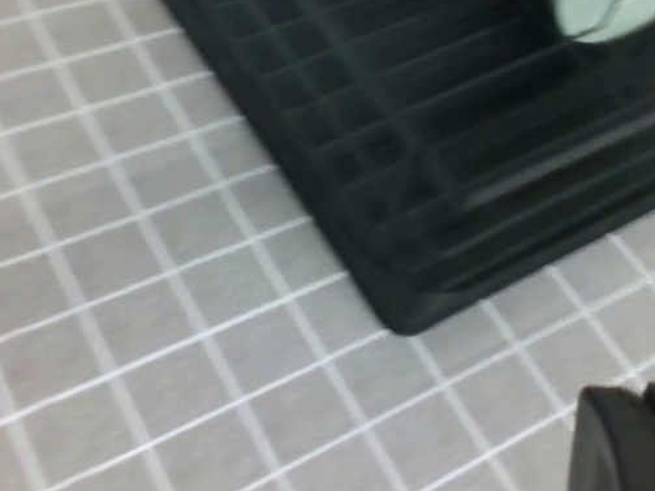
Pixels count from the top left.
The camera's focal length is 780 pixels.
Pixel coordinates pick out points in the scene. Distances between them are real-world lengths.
- Please determine how far apart the point at (x=306, y=350) and the point at (x=640, y=321) are. A rough figure will do.
- 19 cm
- Tell me how far it is between the point at (x=492, y=344) and the point at (x=518, y=429). A rough figure will do.
- 5 cm
- Which has the lower depth value, the point at (x=564, y=95) or the point at (x=518, y=429)?
- The point at (x=518, y=429)
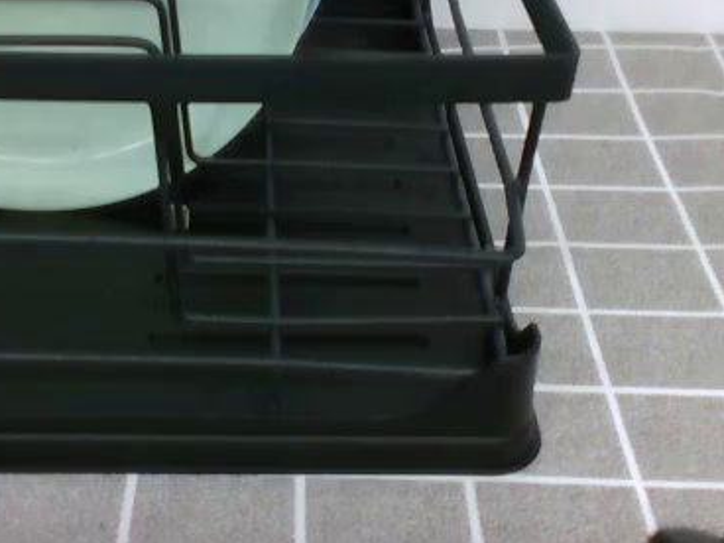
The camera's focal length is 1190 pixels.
- Please determine how far apart the point at (x=97, y=300) and the point at (x=477, y=294) are. A rough figure will do.
- 12 cm
- Tell me how far it is between the point at (x=103, y=146) and the point at (x=532, y=99). A rough figure will do.
- 18 cm
- Which has the lower depth value, the point at (x=103, y=146) or the point at (x=532, y=99)?
- The point at (x=532, y=99)
